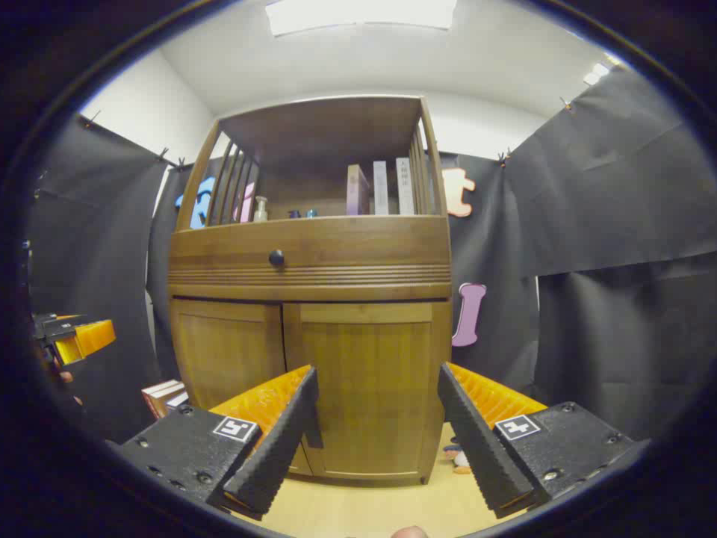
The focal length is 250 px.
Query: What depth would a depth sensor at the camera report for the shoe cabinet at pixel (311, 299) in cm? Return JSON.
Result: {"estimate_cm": 34.8}
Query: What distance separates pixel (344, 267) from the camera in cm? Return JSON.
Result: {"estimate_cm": 35.5}
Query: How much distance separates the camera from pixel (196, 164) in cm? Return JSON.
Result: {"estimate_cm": 43.9}
